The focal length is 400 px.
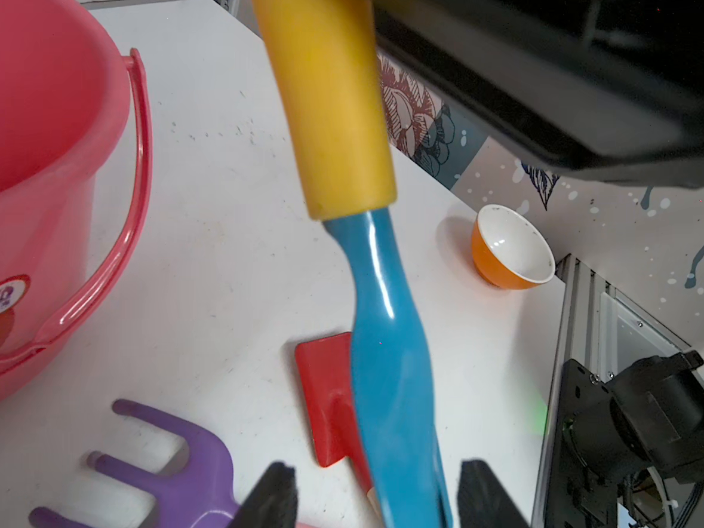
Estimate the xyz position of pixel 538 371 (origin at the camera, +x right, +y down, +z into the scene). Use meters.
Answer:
(0.219, 0.118, 0.461)

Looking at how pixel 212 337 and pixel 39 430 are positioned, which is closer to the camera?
pixel 39 430

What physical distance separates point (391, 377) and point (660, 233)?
0.67 meters

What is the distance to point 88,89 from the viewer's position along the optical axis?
0.22 meters

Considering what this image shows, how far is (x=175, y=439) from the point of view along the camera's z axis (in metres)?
0.29

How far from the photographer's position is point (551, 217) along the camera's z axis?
634 mm

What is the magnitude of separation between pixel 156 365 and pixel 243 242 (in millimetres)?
135

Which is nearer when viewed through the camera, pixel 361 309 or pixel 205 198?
pixel 361 309

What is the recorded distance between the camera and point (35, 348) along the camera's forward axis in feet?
0.68

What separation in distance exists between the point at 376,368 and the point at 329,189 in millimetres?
33

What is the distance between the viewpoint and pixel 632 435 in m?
0.35

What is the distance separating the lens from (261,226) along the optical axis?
1.398ft

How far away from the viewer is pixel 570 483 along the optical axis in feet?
1.23

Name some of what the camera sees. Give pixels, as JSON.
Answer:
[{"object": "orange bowl", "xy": [512, 256]}]

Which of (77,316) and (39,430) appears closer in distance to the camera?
(77,316)

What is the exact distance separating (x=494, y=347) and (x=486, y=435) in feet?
0.33

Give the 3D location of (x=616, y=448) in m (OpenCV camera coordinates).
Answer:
(0.243, 0.158, 0.359)

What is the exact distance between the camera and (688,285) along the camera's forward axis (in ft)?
1.91
